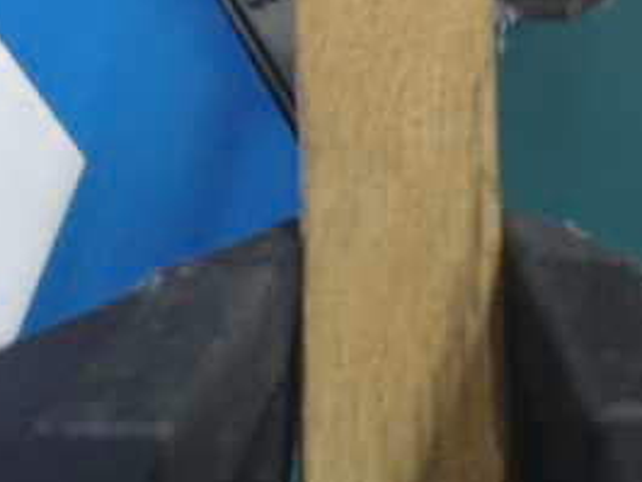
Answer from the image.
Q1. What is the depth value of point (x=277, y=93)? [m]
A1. 0.655

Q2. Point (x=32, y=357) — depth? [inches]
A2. 4.3

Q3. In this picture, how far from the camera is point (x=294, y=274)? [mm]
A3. 144

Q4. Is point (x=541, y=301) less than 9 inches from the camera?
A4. yes

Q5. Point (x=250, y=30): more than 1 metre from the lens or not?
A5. no

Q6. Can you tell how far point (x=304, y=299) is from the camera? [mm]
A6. 147

